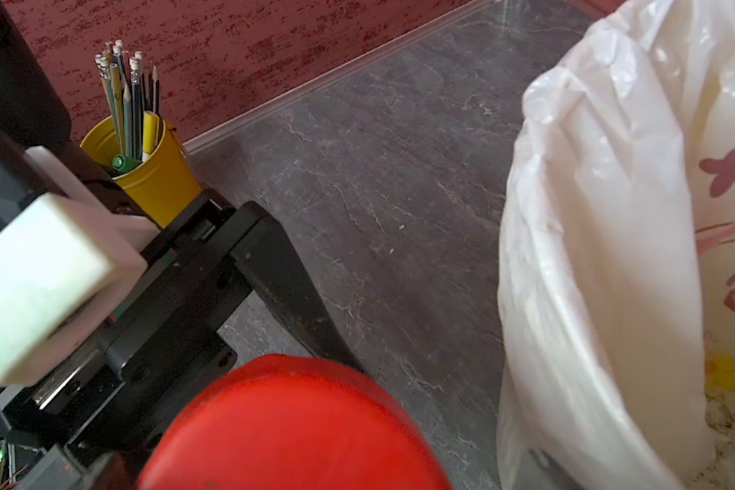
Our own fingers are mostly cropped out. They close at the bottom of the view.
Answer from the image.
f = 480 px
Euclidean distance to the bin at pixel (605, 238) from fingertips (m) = 0.143
